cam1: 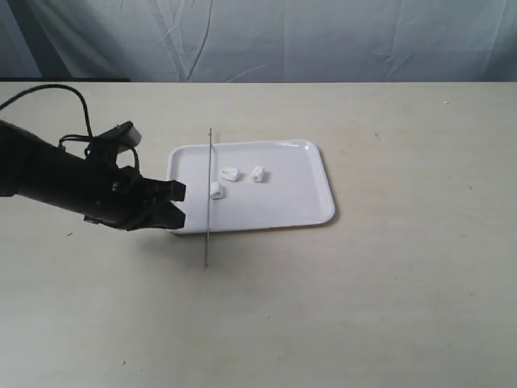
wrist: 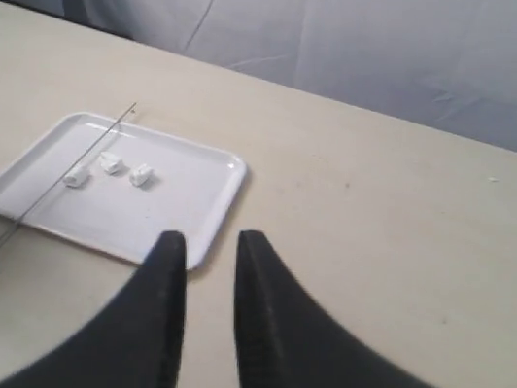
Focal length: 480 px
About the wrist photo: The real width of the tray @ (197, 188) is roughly 25.7 cm.
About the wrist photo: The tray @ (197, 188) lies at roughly 56.1 cm from the camera.
